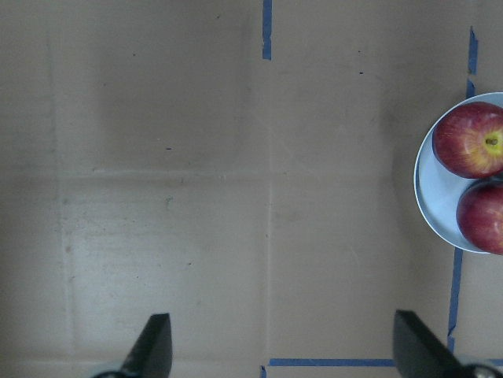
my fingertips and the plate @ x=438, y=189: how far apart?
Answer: approx. 0.339 m
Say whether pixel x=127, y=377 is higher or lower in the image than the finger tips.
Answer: lower
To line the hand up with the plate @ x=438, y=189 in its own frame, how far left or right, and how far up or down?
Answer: 0.202 m to the right, then 0.031 m up
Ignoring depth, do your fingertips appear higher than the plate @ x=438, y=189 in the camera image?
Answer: no
